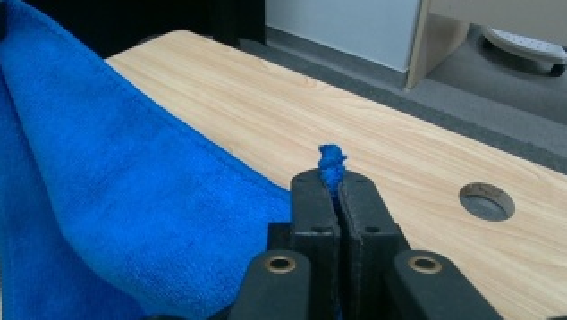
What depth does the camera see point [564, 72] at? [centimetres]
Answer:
165.5 cm.
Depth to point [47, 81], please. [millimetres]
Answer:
209 mm.
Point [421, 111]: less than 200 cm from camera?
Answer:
Yes.
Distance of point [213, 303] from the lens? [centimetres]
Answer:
12.7 cm.
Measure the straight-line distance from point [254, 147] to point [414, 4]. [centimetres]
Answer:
122.4 cm.
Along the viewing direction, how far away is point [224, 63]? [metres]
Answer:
0.578 m.
